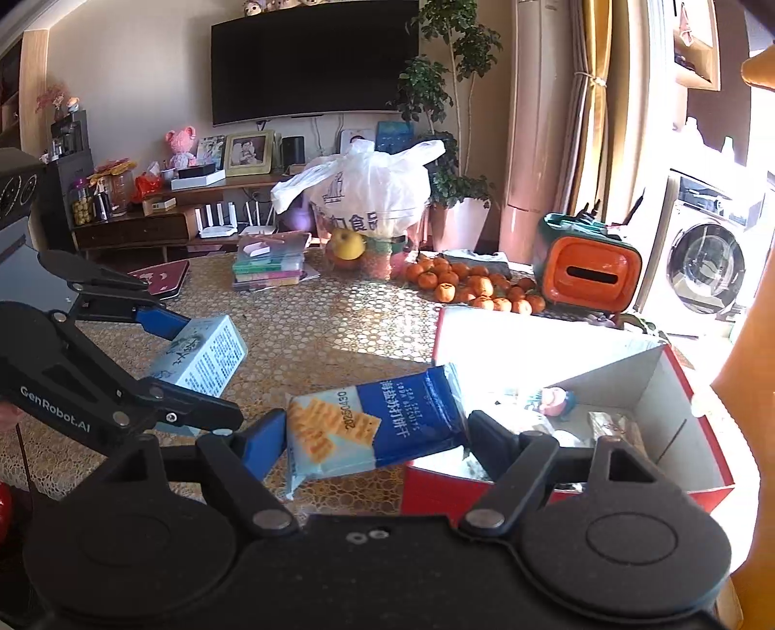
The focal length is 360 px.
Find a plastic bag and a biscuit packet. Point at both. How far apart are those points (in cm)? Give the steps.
Plastic bag: at (372, 193), depth ~ 55.4 cm
Biscuit packet: at (372, 425), depth ~ 13.1 cm
Gap across the image ~ 25.6 cm
Depth gap = 55.4 - 13.1 = 42.3 cm
Distance = sqrt(gap across the image**2 + depth gap**2) = sqrt(25.6**2 + 42.3**2) = 49.4 cm
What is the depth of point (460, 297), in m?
0.592
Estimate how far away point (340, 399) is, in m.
0.139
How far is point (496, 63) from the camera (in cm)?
133.0
